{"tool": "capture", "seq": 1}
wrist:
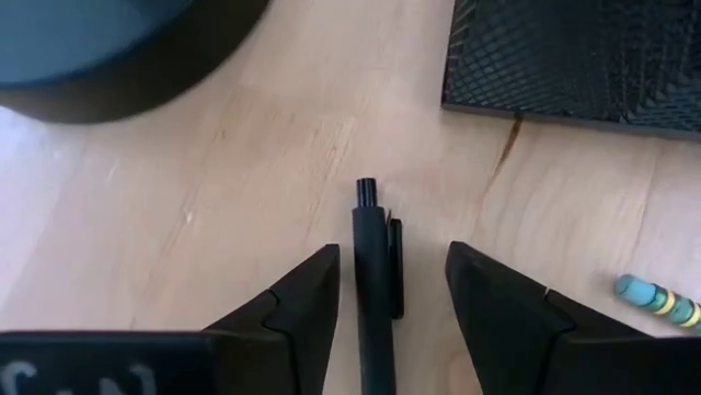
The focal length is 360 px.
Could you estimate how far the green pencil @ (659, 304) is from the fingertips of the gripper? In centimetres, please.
7.3 centimetres

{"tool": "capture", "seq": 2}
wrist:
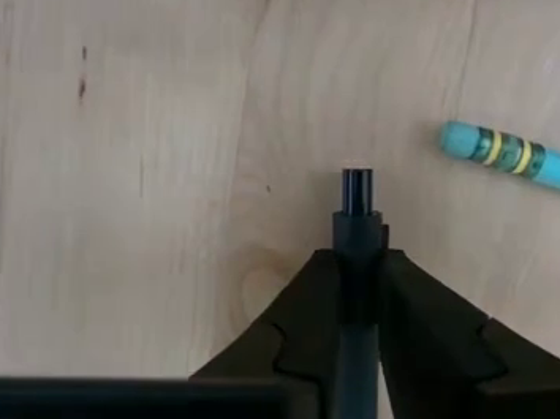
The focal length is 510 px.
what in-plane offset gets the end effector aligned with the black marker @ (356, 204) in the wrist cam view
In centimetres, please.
Right 0.2 centimetres, up 1.7 centimetres

